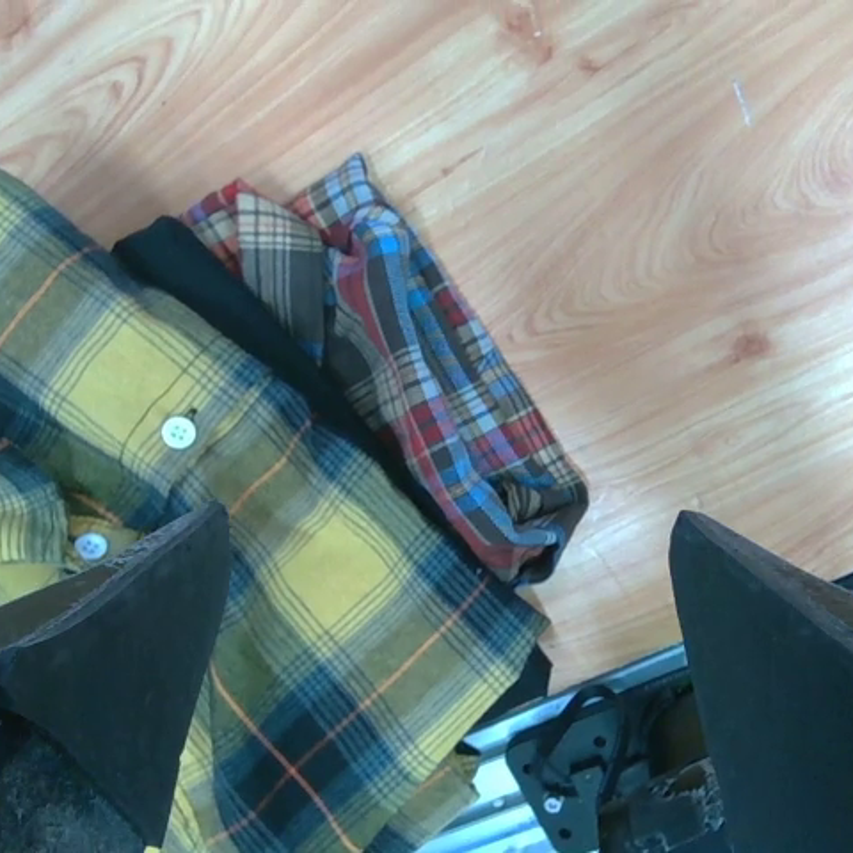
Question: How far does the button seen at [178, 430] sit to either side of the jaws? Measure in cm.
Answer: 10.7 cm to the left or so.

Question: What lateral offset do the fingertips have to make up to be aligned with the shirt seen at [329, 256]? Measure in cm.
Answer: It comes to 5.6 cm to the left.

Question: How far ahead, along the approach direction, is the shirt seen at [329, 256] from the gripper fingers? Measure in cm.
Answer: The shirt seen at [329, 256]: 19.6 cm.

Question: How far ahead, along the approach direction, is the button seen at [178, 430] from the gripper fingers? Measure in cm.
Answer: 10.7 cm or so.

